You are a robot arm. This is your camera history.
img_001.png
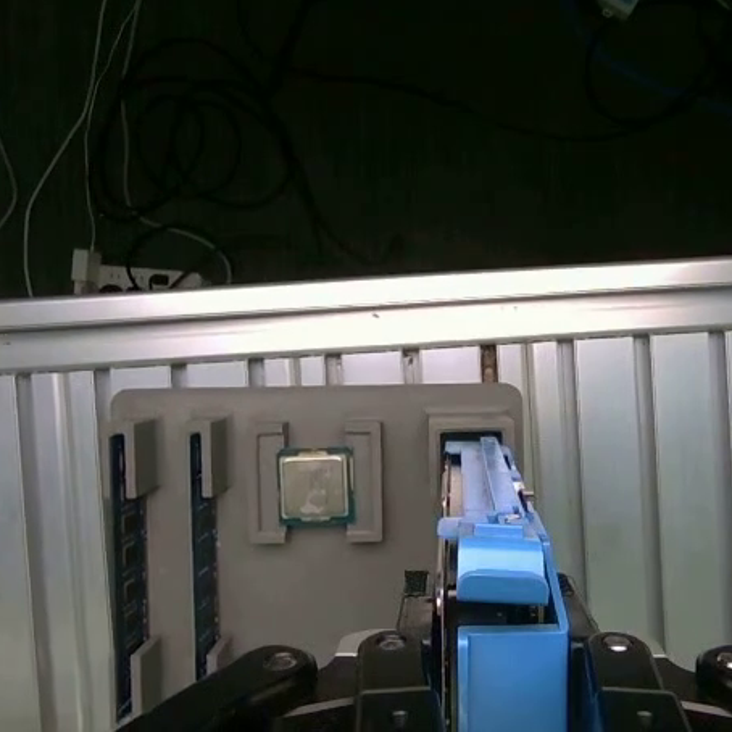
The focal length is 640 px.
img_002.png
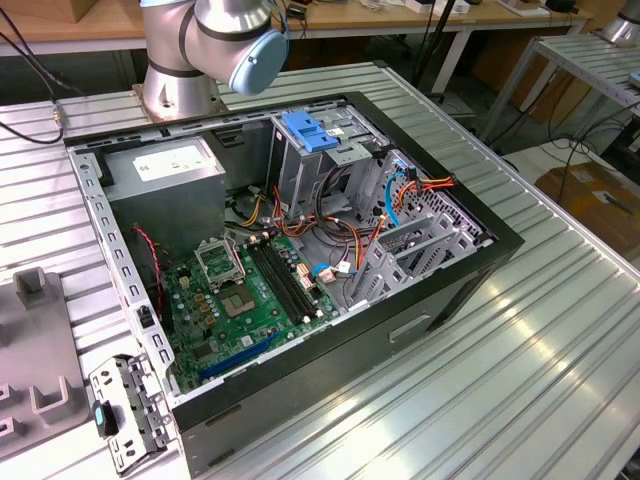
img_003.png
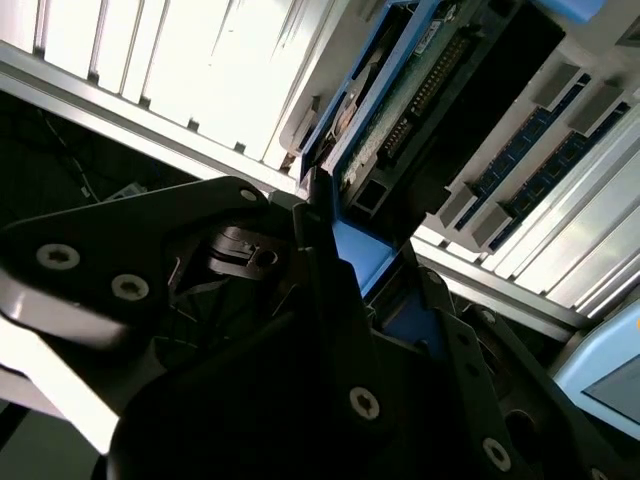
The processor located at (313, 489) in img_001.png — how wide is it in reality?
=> Around 36 mm
